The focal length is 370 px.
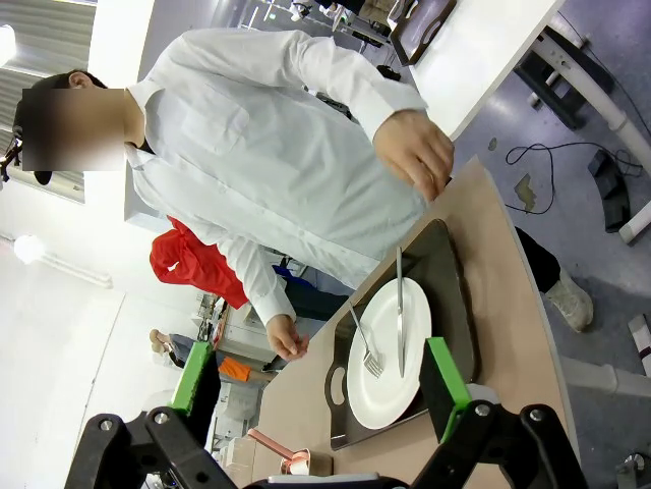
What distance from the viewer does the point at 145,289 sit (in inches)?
191.21

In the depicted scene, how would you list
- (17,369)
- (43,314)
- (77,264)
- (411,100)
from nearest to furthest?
1. (411,100)
2. (17,369)
3. (43,314)
4. (77,264)

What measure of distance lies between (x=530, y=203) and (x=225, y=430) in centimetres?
484.7

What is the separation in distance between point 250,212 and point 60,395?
4.675 meters

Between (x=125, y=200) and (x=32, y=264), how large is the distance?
188.2 centimetres

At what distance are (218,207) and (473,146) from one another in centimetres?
181.2

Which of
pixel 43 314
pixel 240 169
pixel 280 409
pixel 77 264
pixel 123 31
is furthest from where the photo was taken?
pixel 77 264

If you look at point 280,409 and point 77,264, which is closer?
point 280,409

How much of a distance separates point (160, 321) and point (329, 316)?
295.4 centimetres

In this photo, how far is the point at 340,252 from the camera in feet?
2.614

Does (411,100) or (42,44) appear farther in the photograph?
(42,44)

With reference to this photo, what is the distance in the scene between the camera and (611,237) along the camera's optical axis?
3.436ft

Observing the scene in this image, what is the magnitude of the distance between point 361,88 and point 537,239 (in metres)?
1.279

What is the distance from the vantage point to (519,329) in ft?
1.230

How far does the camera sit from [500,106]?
1.876m

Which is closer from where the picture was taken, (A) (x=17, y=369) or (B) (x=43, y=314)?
(A) (x=17, y=369)

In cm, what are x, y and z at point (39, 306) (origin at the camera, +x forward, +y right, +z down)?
(391.7, -394.1, 75.6)

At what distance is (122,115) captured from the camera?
601 millimetres

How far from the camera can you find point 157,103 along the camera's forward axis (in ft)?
1.989

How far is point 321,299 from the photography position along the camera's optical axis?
9.678ft

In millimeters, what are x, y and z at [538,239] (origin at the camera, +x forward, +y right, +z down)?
(1403, 912, -47)

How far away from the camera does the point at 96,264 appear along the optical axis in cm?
458.1

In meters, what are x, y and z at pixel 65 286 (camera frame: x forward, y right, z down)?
(4.260, -3.675, 0.504)
